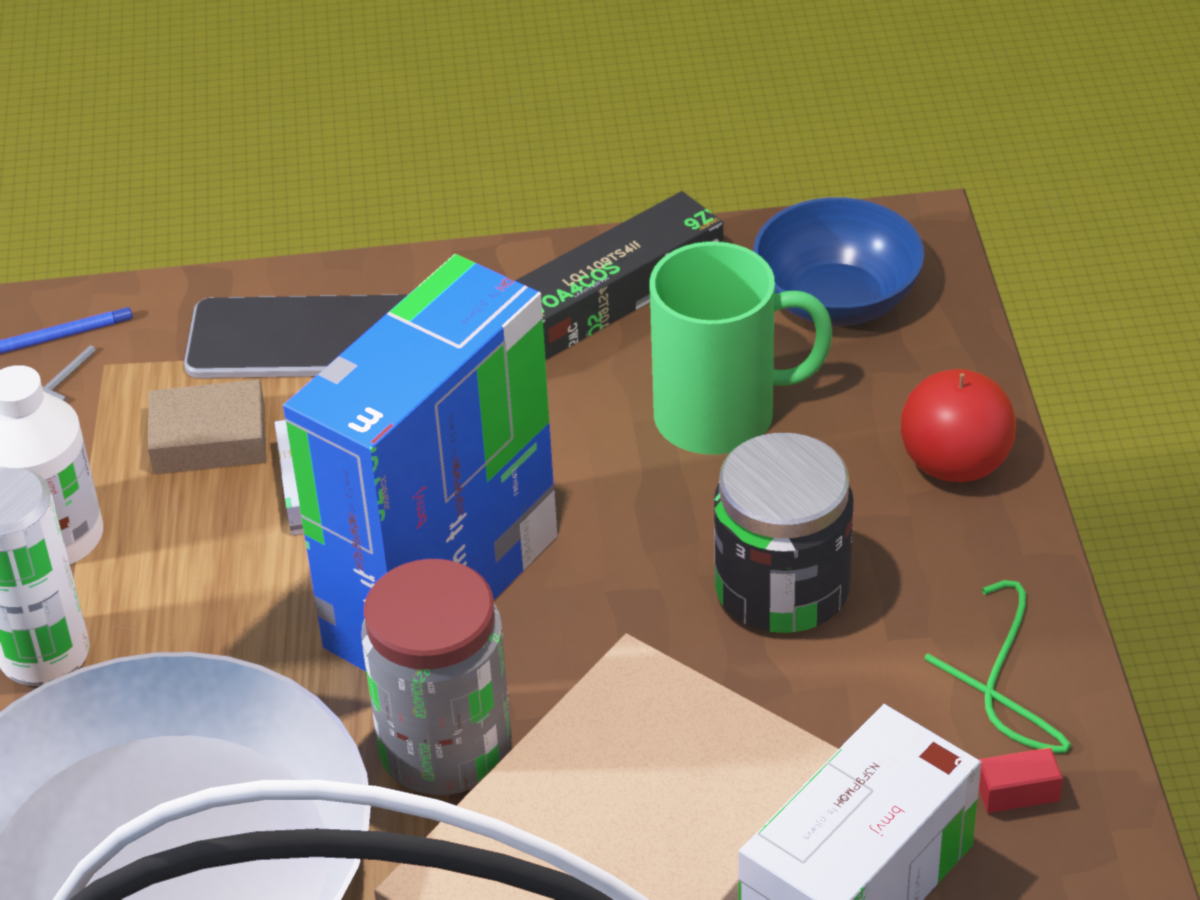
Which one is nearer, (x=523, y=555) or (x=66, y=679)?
(x=66, y=679)

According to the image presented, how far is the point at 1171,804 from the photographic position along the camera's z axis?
7.961 feet

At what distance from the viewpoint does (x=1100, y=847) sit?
144.5 centimetres

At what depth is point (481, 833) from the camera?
1.161 meters

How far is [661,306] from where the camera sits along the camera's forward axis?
63.22 inches

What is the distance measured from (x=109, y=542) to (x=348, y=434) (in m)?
0.287

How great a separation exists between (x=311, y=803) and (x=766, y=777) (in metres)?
0.252

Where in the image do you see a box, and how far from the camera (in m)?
(206,426), 1.670 m

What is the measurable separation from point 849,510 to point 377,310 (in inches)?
15.61

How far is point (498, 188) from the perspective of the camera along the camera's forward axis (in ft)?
10.144

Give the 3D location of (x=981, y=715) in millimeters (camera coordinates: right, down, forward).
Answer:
(216, 150, 1513)

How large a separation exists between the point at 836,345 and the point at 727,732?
0.353 metres

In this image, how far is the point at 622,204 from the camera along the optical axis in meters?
3.063

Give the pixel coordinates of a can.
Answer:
(36, 585)

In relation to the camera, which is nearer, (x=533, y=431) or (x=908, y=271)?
(x=533, y=431)

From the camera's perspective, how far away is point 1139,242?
2.983 metres

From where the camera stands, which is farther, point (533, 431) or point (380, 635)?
point (533, 431)

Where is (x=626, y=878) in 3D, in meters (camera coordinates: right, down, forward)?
(0.014, 0.226, 1.410)

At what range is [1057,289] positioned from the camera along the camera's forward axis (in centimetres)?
293.2
